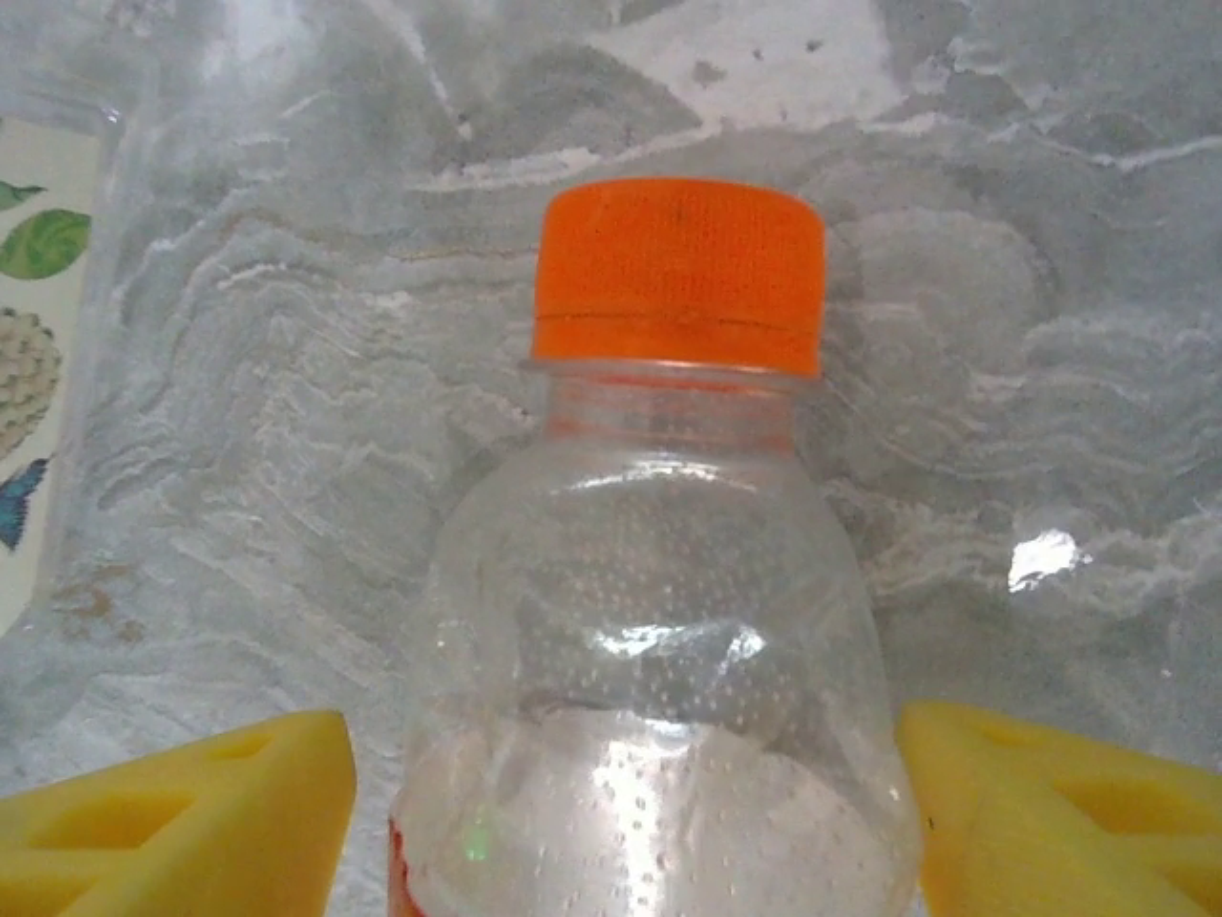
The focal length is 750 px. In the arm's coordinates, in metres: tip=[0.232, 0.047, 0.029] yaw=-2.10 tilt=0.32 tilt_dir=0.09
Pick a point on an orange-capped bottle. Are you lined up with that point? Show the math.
Orange-capped bottle: at (652, 725)
Where the gripper would land: (622, 741)
Offset right in the picture ≈ 0.006 m
Offset up in the picture ≈ 0.010 m
Picture right, in the arm's axes = (cos(yaw), sin(yaw)) = (cos(-2.10), sin(-2.10)) = (-0.505, -0.863)
Picture up, in the arm's axes = (-sin(yaw), cos(yaw)) = (0.863, -0.505)
Move = offset right × picture right + offset up × picture up = 0.006 × (-0.505, -0.863) + 0.010 × (0.863, -0.505) = (0.006, -0.010) m
Goal = tip + move = (0.232, 0.047) + (0.006, -0.010) = (0.238, 0.037) m
Length of the move = √(0.006² + (-0.010)²) = 0.012 m
Lined up (within 0.02 m)? 0.012 < 0.02, so yes
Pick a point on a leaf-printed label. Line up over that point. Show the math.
Leaf-printed label: at (41, 249)
Where the gripper would land: (622, 741)
Offset right in the picture ≈ -0.091 m
Offset up in the picture ≈ 0.064 m
Picture right, in the arm's axes = (cos(yaw), sin(yaw)) = (cos(-2.10), sin(-2.10)) = (-0.505, -0.863)
Picture up, in the arm's axes = (-sin(yaw), cos(yaw)) = (0.863, -0.505)
Move = offset right × picture right + offset up × picture up = -0.091 × (-0.505, -0.863) + 0.064 × (0.863, -0.505) = (0.101, 0.046) m
Goal = tip + move = (0.232, 0.047) + (0.101, 0.046) = (0.333, 0.093) m
Length of the move = √(0.101² + 0.046²) = 0.111 m
Lined up before moving (within 0.02 m)? 0.111 ≥ 0.02, so no
